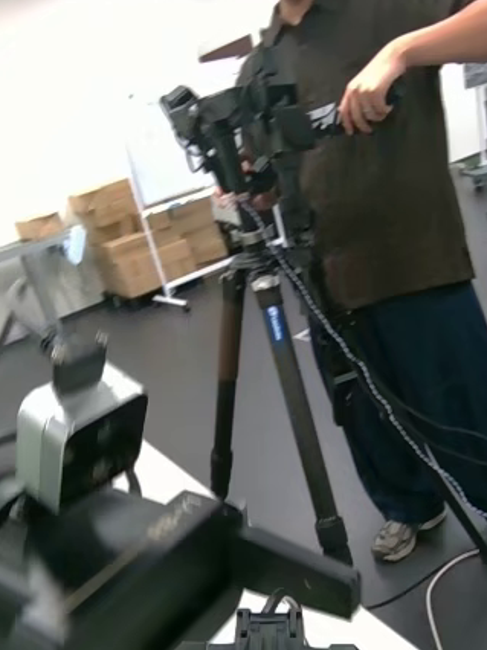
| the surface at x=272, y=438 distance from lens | 260 cm |
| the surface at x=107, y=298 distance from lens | 542 cm |
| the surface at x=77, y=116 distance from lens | 499 cm |
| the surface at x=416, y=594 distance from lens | 155 cm |
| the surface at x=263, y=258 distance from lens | 104 cm |
